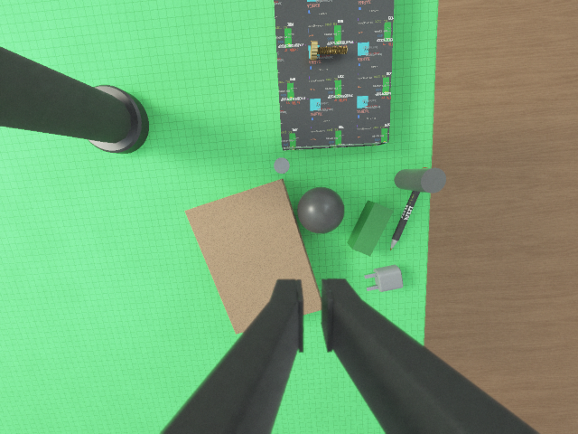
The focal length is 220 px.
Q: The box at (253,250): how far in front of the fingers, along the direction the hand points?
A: 20.0 cm
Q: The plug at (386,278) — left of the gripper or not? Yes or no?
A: no
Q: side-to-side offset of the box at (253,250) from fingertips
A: left: 5.9 cm
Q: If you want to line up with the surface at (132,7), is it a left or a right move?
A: left
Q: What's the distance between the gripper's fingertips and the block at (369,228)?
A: 24.6 cm
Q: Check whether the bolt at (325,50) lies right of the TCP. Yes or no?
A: yes
